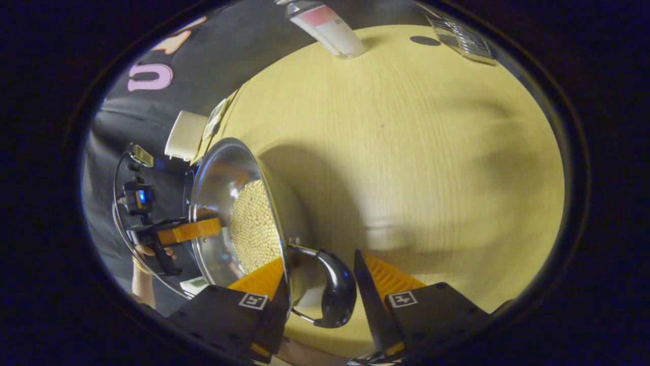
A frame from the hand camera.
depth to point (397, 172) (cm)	13.8
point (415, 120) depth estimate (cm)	13.1
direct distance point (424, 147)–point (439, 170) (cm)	2.7
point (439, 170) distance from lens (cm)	11.7
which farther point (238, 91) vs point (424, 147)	point (238, 91)
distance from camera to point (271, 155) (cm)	23.6
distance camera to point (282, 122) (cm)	23.6
